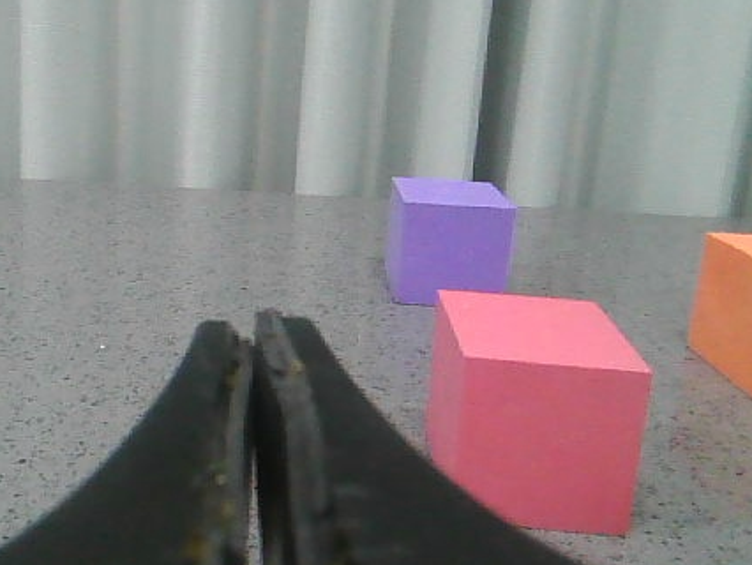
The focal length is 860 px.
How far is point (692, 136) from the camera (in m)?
0.707
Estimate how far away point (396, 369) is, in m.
0.409
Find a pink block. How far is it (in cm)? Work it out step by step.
Position in the image: (541, 385)
Edge pixels: (430, 403), (645, 421)
Span in the image = sqrt((645 - 430)**2 + (421 - 403)**2) = 216 px
Real span ~ 7.5 cm
Distance = focal length * real span / span in the image = 860 * 7.5 / 216 = 29.9 cm
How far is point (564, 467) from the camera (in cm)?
29.1
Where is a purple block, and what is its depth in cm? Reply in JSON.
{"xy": [451, 228], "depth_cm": 47.9}
